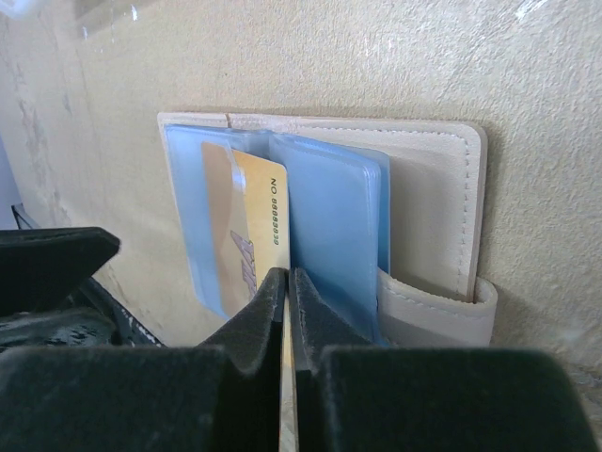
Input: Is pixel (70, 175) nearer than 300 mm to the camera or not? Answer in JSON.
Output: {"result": false}
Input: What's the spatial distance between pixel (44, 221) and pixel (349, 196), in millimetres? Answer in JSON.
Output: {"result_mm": 524}
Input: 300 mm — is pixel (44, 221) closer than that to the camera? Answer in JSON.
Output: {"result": false}
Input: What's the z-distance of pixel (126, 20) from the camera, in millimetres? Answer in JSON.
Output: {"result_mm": 205}
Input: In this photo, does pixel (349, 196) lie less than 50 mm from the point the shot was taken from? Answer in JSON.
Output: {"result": false}
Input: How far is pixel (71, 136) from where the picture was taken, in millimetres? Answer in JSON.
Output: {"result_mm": 324}
